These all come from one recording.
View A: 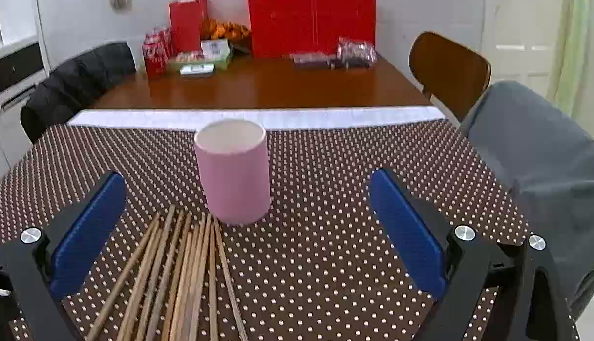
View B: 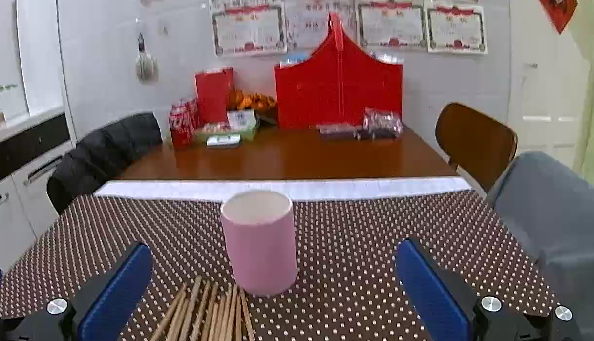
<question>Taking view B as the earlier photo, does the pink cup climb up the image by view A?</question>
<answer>yes</answer>
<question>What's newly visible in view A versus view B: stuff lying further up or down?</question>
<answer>down</answer>
